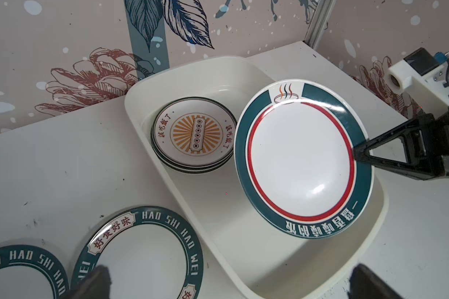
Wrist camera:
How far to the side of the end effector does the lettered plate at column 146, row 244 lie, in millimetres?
127 to the left

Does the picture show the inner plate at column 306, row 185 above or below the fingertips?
Above.

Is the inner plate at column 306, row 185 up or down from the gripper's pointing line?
down

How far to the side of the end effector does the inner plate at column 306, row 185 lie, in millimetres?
96 to the right

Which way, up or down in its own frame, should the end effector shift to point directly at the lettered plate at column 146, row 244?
down

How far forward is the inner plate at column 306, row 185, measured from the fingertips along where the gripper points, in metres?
0.176

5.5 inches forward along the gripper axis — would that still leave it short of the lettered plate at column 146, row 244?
Yep.

